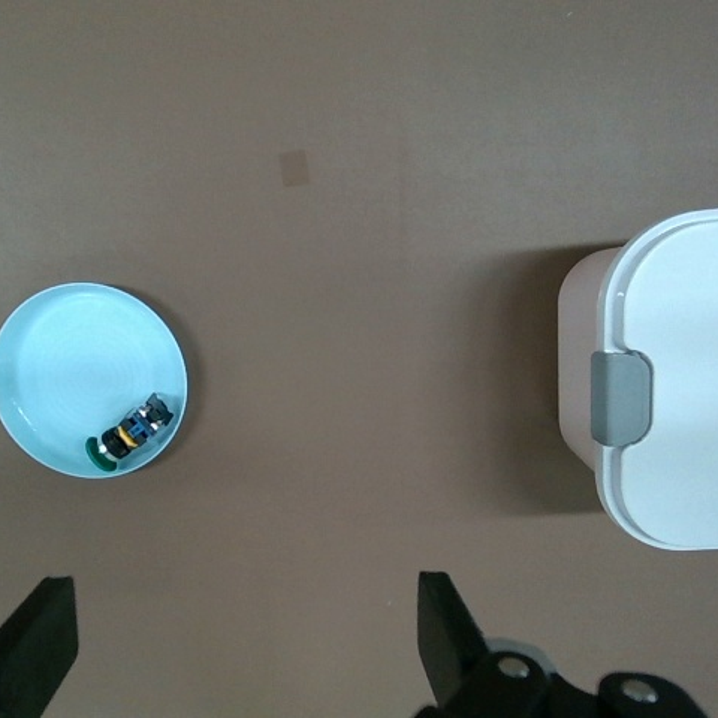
Query: Which side would I find the light blue plate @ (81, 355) on relative to my fingers, left or right?
A. left
B. right
Result: A.
Query: How much approach distance remains between the fingertips and the light blue plate?
A. 1.714 meters
B. 0.387 meters
C. 0.815 meters
D. 0.184 meters
Result: B.
Query: Please report the up or down distance, in the wrist camera image, between the gripper's pointing line and the light blue plate.
A. down: 0.038 meters
B. up: 0.038 meters
Result: B.
